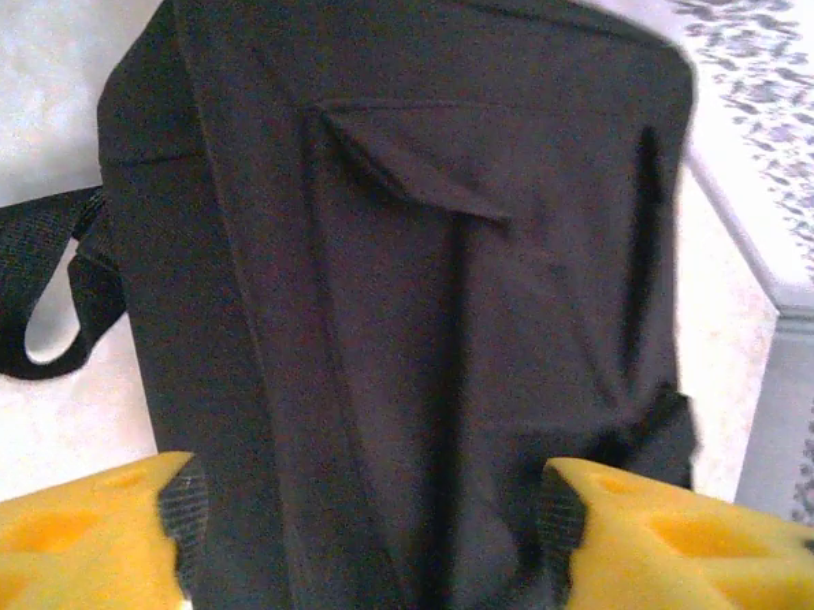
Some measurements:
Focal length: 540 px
fingers to the strap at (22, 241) forward along the approach axis (cm): 10.4
the strap left/right of gripper: left
vertical error from the gripper's centerline to the strap, wrist view (cm; use signs: + is down): -0.4
